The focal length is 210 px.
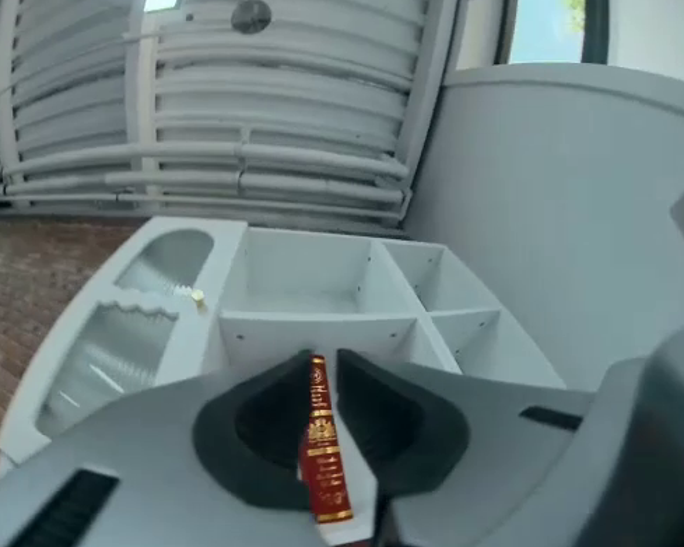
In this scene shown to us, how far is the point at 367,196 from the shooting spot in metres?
1.19

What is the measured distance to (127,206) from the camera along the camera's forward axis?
92.8cm

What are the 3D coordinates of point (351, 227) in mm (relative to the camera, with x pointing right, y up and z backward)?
(69, 311, -1402)

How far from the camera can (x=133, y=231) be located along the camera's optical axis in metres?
0.86

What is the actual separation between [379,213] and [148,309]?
1265 millimetres

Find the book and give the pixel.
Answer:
[325, 455]

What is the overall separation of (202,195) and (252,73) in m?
0.85

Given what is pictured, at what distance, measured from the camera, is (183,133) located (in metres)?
1.03

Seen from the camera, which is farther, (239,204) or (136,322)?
(239,204)

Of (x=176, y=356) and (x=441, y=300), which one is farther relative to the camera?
(x=441, y=300)

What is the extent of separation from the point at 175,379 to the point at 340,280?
57.9 centimetres

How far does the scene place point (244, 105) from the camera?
1.01 metres

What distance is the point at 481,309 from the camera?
49.5 centimetres

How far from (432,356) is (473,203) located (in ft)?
2.94

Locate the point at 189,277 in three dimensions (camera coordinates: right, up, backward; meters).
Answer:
(-0.316, -0.016, -0.378)

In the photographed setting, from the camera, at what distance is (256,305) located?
2.148 ft

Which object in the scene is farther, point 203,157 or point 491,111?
point 203,157

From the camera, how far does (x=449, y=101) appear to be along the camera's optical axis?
0.96m
